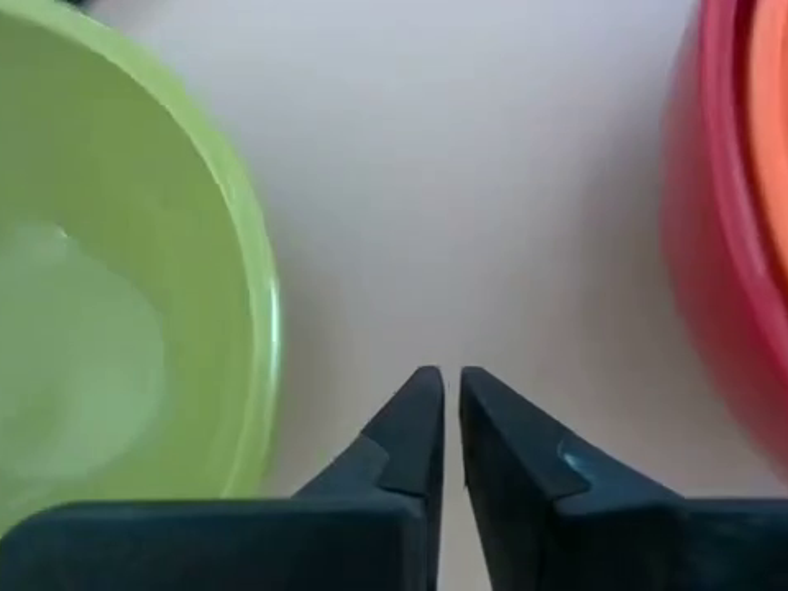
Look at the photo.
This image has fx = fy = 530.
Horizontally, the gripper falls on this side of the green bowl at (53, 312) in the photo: right
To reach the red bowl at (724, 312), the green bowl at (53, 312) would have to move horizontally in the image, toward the right.
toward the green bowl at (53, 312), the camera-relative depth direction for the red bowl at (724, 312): farther
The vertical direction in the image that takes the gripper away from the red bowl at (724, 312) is down.
